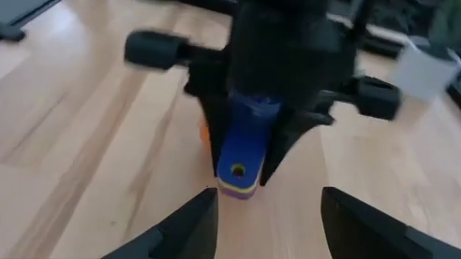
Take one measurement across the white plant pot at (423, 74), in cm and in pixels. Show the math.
Actual span: about 9.5 cm
Edges: (397, 58), (451, 81)
Span in the image = sqrt((451 - 397)^2 + (81 - 58)^2) = 59 px
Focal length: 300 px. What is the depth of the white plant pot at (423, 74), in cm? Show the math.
Distance from the camera = focal length * actual span / span in the image = 300 * 9.5 / 59 = 48.3 cm
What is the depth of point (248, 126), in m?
0.23
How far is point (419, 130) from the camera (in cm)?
45.5
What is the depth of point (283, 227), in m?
0.28
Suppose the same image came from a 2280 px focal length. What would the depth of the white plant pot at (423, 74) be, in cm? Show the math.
Distance from the camera = focal length * actual span / span in the image = 2280 * 9.5 / 59 = 367.1 cm
